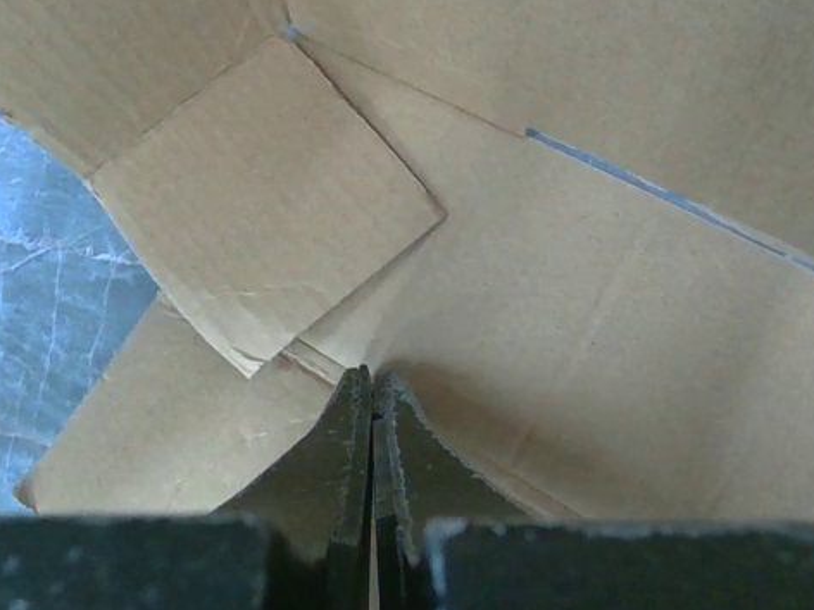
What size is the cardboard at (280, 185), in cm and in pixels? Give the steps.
Actual span ≈ 5.5 cm
Endpoints: (161, 283), (361, 119)
Apparent span = √((361 − 161)² + (283 − 119)²) = 259 px
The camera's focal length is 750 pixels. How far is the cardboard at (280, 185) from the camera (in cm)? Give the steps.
Distance = focal length × actual span / apparent span = 750 × 5.5 / 259 = 15.9 cm
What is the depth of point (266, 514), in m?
0.08
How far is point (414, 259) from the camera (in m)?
0.15
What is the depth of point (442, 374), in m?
0.15
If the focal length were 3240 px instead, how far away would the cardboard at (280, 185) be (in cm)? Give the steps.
Distance = focal length × actual span / apparent span = 3240 × 5.5 / 259 = 68.8 cm
